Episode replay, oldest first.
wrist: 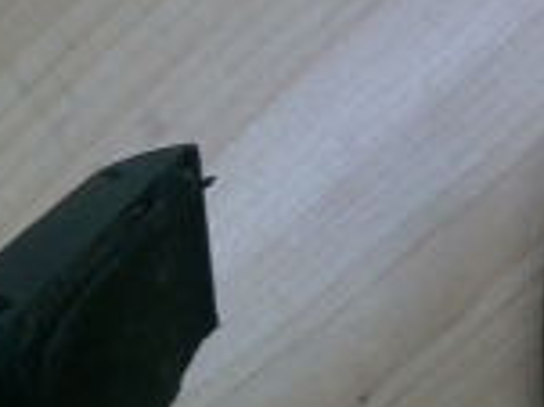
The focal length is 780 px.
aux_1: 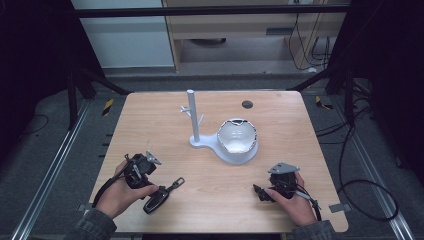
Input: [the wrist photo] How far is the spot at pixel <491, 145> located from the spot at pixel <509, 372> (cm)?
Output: 5.2 centimetres
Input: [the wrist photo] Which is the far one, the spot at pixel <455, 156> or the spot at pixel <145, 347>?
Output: the spot at pixel <455, 156>
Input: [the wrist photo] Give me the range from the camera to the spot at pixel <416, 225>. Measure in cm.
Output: 18.0 centimetres
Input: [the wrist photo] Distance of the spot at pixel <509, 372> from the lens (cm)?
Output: 17.4 centimetres
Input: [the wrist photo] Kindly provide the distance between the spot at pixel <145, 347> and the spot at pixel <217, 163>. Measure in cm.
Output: 11.4 centimetres
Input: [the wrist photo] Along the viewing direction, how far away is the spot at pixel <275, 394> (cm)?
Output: 19.3 centimetres
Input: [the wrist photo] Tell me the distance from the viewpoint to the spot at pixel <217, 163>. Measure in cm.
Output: 19.6 centimetres
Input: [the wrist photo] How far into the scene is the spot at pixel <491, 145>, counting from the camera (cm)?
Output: 17.4 centimetres
